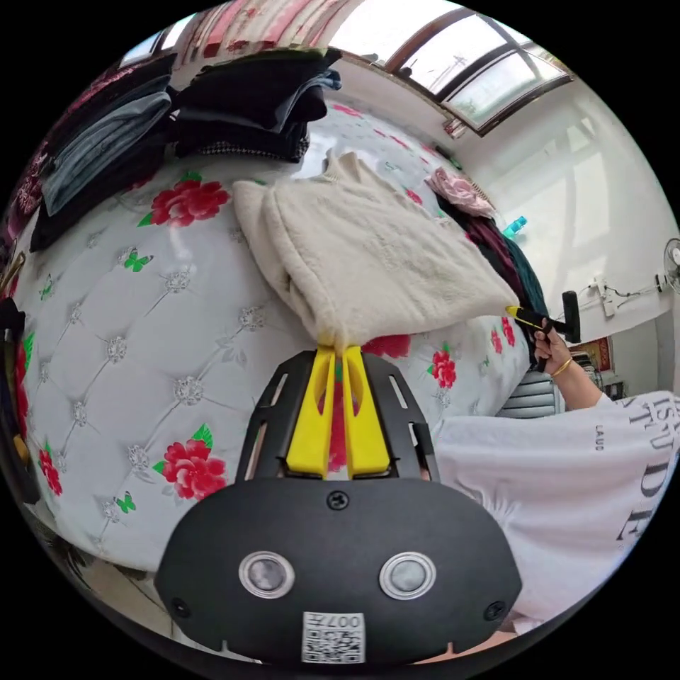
Query: Tell me the distance from the viewpoint to the spot at pixel x=427, y=202.
A. 23.8 inches
B. 37.3 inches
Result: A
Query: When you look at this photo, can you tell me which of the two, the spot at pixel x=246, y=209 or the spot at pixel x=196, y=372, is positioned farther away from the camera that took it?
A. the spot at pixel x=246, y=209
B. the spot at pixel x=196, y=372
Result: A
Query: Could you estimate how far the spot at pixel x=416, y=369 is from the camera?
A. 29.1 inches
B. 14.0 inches
Result: B
Query: I want to know how far the spot at pixel x=338, y=462 is from the camera.
A. 10.0 inches
B. 4.8 inches
Result: A
Query: Need depth of the spot at pixel x=202, y=246 from the camera.
A. 9.5 inches
B. 5.1 inches
C. 2.7 inches
Result: A
Query: Is the spot at pixel x=188, y=239 more distant from the camera than 4 inches?
A. Yes
B. No
Result: A
